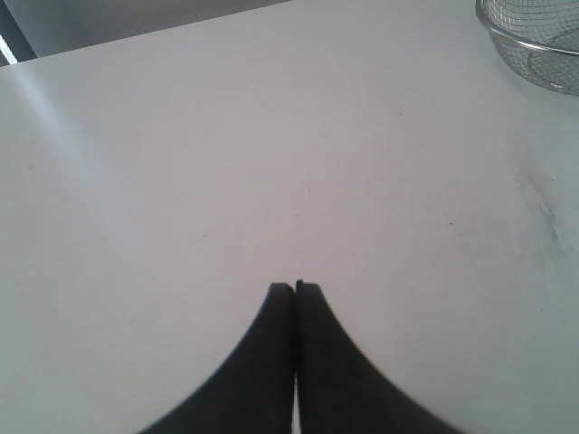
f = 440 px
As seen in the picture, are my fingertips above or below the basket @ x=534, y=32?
Below.
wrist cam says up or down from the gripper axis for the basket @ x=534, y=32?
up
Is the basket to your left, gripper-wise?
No.
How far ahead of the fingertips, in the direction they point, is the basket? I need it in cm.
35.5
